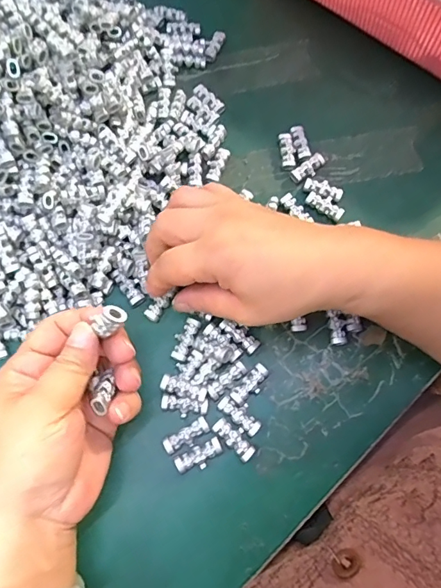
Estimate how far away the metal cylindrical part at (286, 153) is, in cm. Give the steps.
Edge pixels: (285, 133), (290, 169)
True size ≈ 3.0 cm
Size in pixels = √((290 - 285)² + (169 - 133)²) = 36 px
Focal length ≈ 440 px
Depth = focal length · true size / size in pixels = 440 · 3.0 / 36 = 36.7 cm
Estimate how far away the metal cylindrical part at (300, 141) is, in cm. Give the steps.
Edge pixels: (295, 125), (305, 160)
True size ≈ 2.9 cm
Size in pixels = √((305 - 295)² + (160 - 125)²) = 36 px
Depth = focal length · true size / size in pixels = 440 · 2.9 / 36 = 35.4 cm
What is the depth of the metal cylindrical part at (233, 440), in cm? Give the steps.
Edge pixels: (217, 421), (252, 457)
True size ≈ 3.2 cm
Size in pixels = √((252 - 217)² + (457 - 421)²) = 50 px
Depth = focal length · true size / size in pixels = 440 · 3.2 / 50 = 28.2 cm
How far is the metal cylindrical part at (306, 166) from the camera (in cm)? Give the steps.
Edge pixels: (293, 180), (323, 157)
True size ≈ 3.1 cm
Size in pixels = √((323 - 293)² + (180 - 157)²) = 38 px
Depth = focal length · true size / size in pixels = 440 · 3.1 / 38 = 35.9 cm
